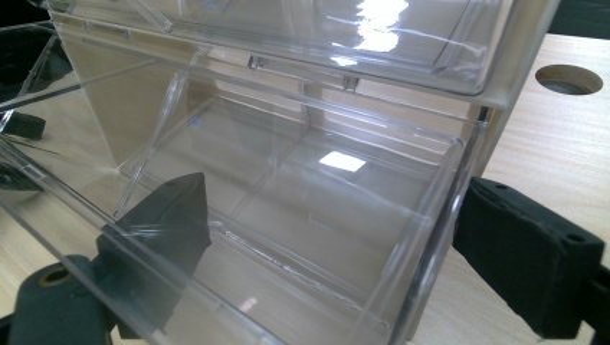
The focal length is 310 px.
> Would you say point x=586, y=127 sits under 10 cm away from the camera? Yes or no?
no
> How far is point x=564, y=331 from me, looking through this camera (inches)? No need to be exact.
approx. 3 in
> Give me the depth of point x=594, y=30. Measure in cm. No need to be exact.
approx. 79 cm
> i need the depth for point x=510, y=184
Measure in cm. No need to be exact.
approx. 22 cm
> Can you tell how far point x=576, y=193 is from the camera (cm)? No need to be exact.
approx. 21 cm
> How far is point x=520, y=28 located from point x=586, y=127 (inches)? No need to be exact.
approx. 9 in
